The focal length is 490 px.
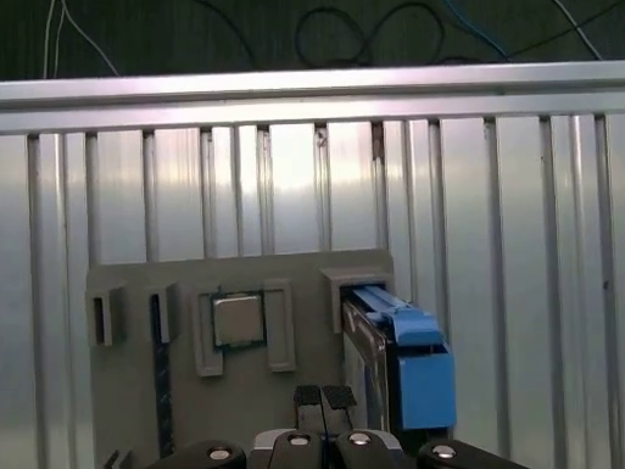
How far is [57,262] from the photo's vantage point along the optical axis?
327mm

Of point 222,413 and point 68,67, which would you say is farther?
point 68,67

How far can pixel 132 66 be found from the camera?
1155 millimetres

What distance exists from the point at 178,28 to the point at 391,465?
4.071 ft

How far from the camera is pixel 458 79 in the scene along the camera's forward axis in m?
0.343

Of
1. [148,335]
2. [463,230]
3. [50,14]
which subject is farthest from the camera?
[50,14]

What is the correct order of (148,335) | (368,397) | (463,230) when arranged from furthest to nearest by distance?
(463,230) → (148,335) → (368,397)

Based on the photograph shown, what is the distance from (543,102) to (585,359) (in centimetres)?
18.5

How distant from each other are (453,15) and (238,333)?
3.759ft

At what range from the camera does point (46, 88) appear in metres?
0.323

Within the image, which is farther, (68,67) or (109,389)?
(68,67)

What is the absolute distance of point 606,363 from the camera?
0.353 meters

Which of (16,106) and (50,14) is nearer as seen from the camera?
(16,106)

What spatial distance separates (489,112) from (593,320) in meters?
0.166

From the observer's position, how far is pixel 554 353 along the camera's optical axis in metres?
0.350

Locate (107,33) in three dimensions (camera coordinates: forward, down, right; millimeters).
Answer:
(1151, -497, -505)

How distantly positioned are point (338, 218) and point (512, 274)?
0.130 meters

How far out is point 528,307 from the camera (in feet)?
1.144

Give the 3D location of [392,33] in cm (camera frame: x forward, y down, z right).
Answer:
(118.9, -49.7, 19.8)

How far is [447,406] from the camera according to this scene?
18.1cm

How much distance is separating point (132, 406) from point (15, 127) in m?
0.209

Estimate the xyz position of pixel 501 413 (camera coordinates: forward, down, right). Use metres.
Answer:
(0.348, 0.126, 0.133)

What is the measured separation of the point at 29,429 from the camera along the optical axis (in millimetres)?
326
